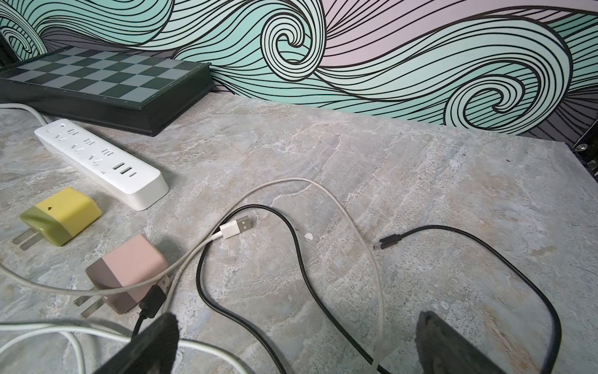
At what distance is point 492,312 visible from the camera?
19.3 centimetres

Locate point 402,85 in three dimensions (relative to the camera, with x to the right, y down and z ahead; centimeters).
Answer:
(17.4, -15.9, 41.4)

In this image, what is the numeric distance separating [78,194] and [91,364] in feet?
0.516

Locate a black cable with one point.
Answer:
(510, 264)

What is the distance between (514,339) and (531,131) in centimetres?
36.7

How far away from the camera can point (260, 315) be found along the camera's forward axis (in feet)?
0.614

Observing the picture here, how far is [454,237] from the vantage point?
240mm

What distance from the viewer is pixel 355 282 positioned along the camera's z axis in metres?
0.207

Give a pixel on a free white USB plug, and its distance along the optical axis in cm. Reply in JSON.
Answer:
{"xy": [235, 229], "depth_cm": 23.3}

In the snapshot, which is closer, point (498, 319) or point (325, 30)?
point (498, 319)

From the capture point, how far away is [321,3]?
0.371 m

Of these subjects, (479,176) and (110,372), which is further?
(479,176)

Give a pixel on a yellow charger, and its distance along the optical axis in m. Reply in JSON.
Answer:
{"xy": [61, 214], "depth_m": 0.223}

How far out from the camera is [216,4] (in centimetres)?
40.5

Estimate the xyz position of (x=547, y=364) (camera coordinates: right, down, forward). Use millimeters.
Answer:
(171, 114, 170)

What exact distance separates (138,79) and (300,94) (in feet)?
0.917

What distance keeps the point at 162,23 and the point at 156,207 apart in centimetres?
36.9

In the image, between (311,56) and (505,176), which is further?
(311,56)

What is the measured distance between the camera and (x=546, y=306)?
0.646 ft

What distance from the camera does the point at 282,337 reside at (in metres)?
0.177
